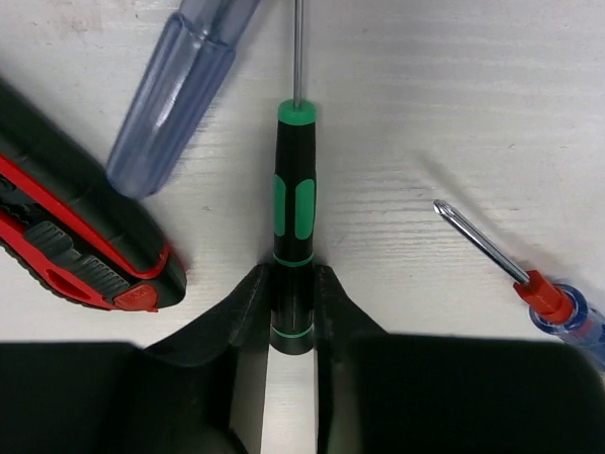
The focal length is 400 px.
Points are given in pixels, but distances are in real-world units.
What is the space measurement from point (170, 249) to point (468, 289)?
11.5 centimetres

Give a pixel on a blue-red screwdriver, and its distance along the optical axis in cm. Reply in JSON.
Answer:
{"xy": [557, 306], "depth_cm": 14.2}

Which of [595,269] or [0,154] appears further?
[595,269]

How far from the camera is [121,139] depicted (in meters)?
0.10

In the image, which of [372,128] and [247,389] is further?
[372,128]

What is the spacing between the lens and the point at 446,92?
0.342 feet

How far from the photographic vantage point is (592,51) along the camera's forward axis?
9.8cm

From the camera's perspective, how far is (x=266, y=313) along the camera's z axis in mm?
122

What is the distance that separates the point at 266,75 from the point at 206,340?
0.215ft

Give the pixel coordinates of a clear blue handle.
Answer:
(173,87)

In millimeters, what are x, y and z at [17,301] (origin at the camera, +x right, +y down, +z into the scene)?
(-112, 29, 154)

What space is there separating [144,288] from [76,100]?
0.06 meters

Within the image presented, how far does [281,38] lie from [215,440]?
87 mm

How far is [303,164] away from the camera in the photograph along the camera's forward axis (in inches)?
4.29

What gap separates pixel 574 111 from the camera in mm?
109

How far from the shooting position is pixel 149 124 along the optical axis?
101 mm

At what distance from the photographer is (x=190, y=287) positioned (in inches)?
5.98

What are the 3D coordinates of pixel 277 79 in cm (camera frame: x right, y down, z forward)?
(-0.6, -3.8, 10.1)

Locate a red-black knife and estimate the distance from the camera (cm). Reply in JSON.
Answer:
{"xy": [72, 246], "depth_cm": 11.3}

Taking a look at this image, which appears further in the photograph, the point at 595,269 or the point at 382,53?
the point at 595,269
